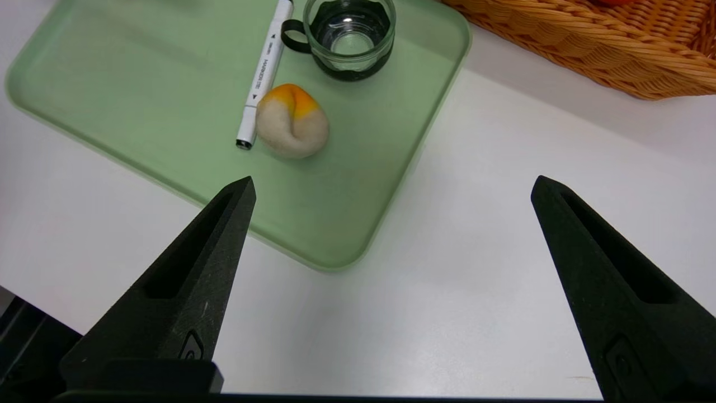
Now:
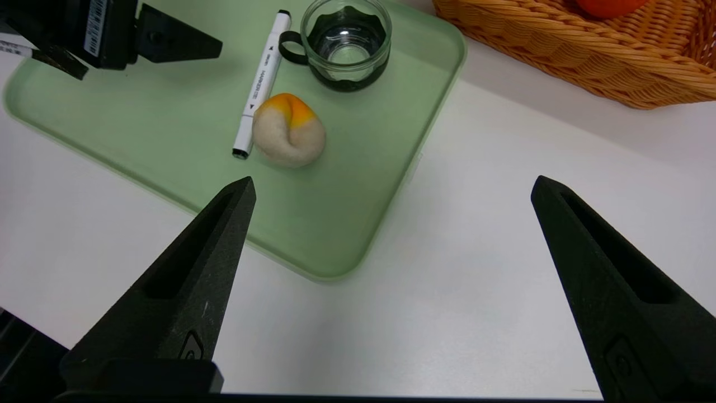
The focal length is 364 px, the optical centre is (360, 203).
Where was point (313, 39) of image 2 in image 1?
[316, 26]
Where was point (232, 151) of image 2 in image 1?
[236, 142]
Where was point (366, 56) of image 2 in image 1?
[369, 45]
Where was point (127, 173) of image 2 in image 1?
[131, 164]
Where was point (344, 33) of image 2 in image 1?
[348, 21]
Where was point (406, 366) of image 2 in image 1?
[407, 354]
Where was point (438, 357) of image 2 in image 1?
[439, 346]
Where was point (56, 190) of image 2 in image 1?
[61, 180]
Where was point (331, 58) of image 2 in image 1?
[334, 47]
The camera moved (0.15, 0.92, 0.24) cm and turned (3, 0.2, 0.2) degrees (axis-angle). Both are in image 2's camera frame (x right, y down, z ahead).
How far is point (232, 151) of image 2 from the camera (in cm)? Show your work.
Same point in image 1: (236, 142)
Lens distortion: small
Without the rotation = (236, 142) rotated by (-3, -0.2, -0.2) degrees = (235, 162)
Disparity in y = 162 - 151 = 11 px
Pixels from centre = 162 - 203 = -41 px
Depth = (focal length × move down - pixels from centre × move ahead) / disparity = (364 × 0.92 - (-41) × 0.24) / 11 = (334.88 - (-9.84)) / 11 = 344.72 / 11 = 31.3 cm
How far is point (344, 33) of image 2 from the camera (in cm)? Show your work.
Same point in image 1: (348, 21)
Lens distortion: small
Without the rotation = (348, 21) rotated by (-3, -0.2, -0.2) degrees = (346, 44)
Disparity in y = 44 - 33 = 11 px
Pixels from centre = 44 - 203 = -159 px
Depth = (focal length × move down - pixels from centre × move ahead) / disparity = (364 × 0.92 - (-159) × 0.24) / 11 = (334.88 - (-38.16)) / 11 = 373.04 / 11 = 33.9 cm
